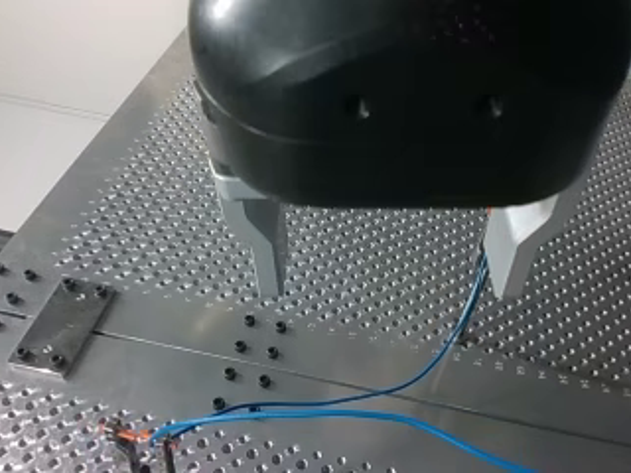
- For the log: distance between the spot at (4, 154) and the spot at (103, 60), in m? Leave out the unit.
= 0.395
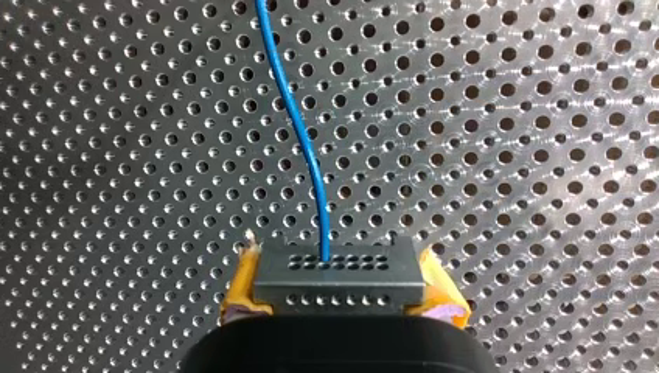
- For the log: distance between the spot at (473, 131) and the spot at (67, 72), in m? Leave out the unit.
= 0.280
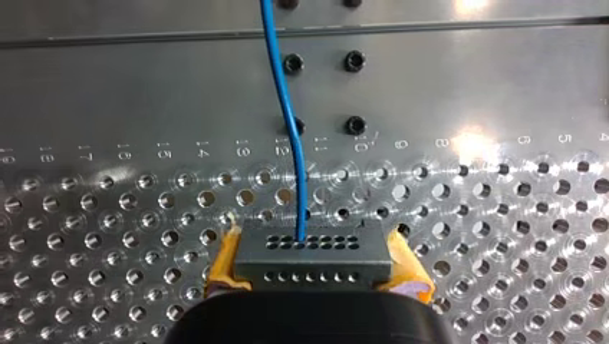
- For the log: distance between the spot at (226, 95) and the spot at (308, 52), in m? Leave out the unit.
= 0.046
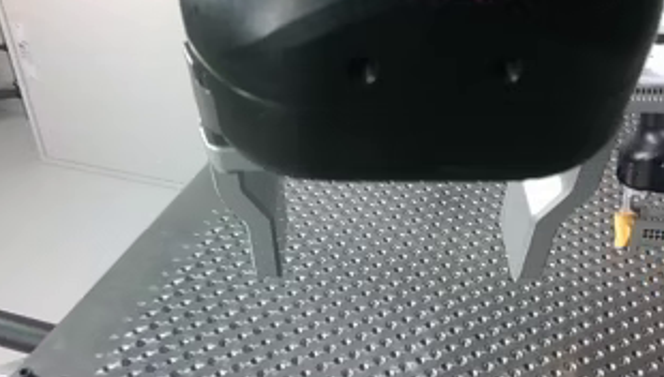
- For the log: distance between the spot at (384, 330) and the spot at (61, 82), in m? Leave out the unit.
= 1.577
